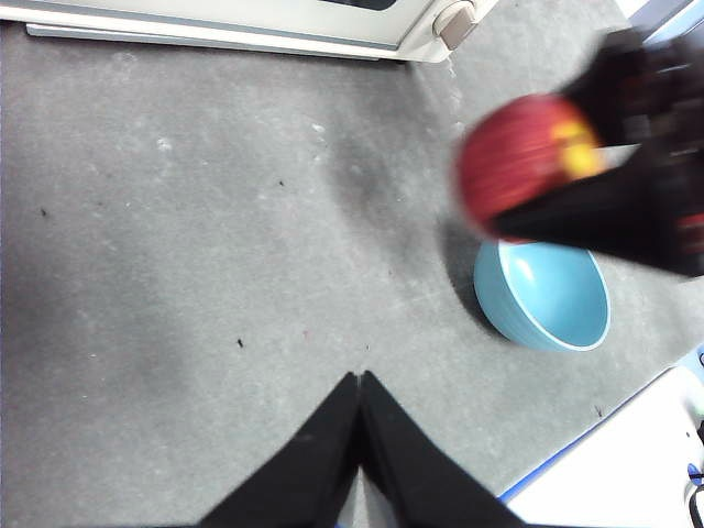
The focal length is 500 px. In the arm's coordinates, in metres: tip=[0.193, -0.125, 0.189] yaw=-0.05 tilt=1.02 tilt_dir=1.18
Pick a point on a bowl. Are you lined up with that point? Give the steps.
Bowl: at (541, 292)
Going straight down, the gripper lands at: (199, 490)
Gap right in the image ~ 0.270 m
Gap up in the image ~ 0.181 m
Image right, in the arm's axes = (cos(yaw), sin(yaw)) = (cos(-0.05), sin(-0.05)) = (0.999, -0.050)
Image up, in the arm's axes = (-sin(yaw), cos(yaw)) = (0.050, 0.999)
Move = gap right * image right + gap up * image up = 0.270 * (0.999, -0.050) + 0.181 * (0.050, 0.999) = (0.279, 0.167) m
Target = tip + move = (0.193, -0.125) + (0.279, 0.167) = (0.472, 0.042) m
Distance to move = sqrt(0.279**2 + 0.167**2) = 0.325 m
Lined up (within 0.02 m)? 0.325 >= 0.02, so no
